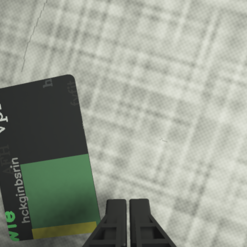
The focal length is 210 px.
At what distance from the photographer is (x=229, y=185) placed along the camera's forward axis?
0.107 metres

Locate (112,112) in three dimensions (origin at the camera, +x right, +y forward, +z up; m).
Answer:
(-0.006, 0.112, 0.006)

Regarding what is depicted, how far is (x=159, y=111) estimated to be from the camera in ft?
0.359

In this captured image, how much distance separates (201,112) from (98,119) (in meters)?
0.053

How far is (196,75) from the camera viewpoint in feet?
0.349

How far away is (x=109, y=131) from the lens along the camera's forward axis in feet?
0.371

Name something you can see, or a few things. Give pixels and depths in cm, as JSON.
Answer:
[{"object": "card", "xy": [42, 158], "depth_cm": 11.7}]

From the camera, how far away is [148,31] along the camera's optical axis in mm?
108

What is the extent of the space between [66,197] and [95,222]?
0.020 m

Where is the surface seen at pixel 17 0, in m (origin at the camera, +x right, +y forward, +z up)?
(-0.057, 0.115, 0.066)

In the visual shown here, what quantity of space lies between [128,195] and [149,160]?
0.022m

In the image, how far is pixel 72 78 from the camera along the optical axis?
0.113 m

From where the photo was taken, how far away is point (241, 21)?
0.336 feet

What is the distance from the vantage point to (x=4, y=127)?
119mm
